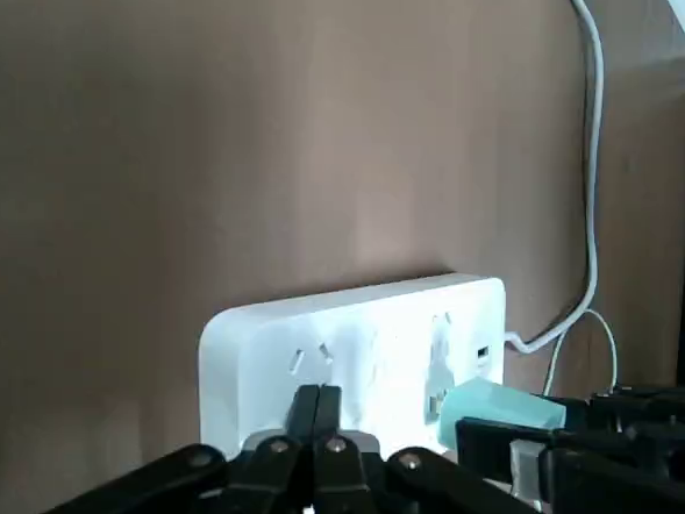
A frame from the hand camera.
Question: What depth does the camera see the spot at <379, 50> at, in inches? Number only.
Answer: 8.7

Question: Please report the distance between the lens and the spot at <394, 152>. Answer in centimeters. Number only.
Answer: 23.3

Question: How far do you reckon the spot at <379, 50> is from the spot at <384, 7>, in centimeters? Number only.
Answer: 2.2

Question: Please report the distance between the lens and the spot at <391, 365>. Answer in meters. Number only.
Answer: 0.195

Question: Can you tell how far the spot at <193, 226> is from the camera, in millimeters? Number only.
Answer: 157

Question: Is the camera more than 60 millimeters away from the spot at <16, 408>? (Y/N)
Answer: Y

